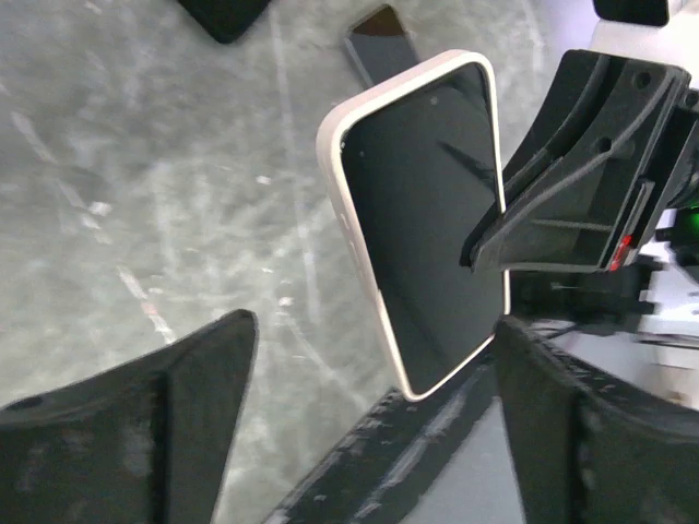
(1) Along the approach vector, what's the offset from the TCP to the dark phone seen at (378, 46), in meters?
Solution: 0.344 m.
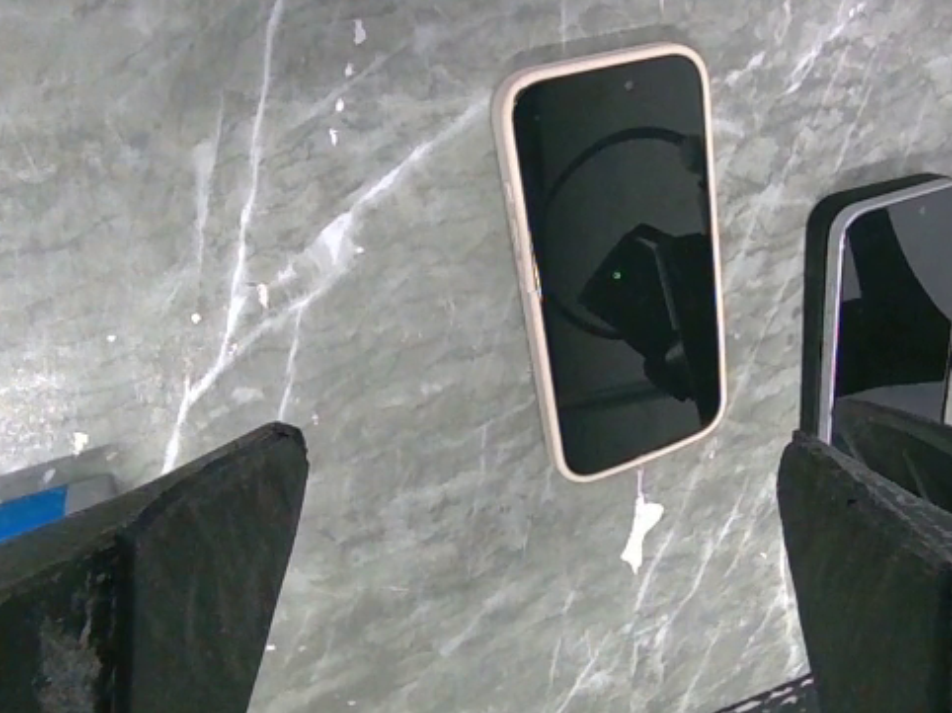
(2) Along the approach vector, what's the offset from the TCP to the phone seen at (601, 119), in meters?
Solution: 0.150 m.
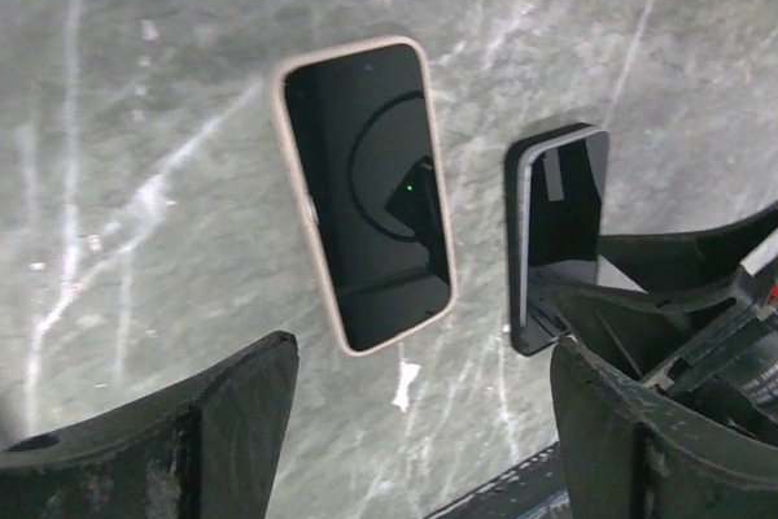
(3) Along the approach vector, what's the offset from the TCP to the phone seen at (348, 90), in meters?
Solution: 0.136 m.
